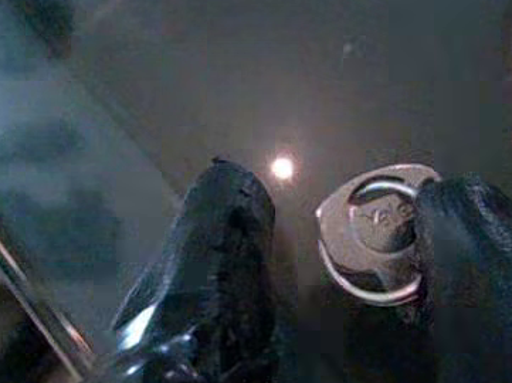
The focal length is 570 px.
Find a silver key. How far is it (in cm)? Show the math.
Pixel: (365, 220)
Edges: (359, 298), (382, 169)
Size in the image = √((382 - 359)² + (298 - 169)²) = 131 px
Physical size ≈ 2.2 cm
Depth = focal length × physical size / size in the image = 570 × 2.2 / 131 = 9.6 cm
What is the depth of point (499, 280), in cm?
6.6
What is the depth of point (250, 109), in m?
0.12
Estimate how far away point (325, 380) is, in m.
0.10
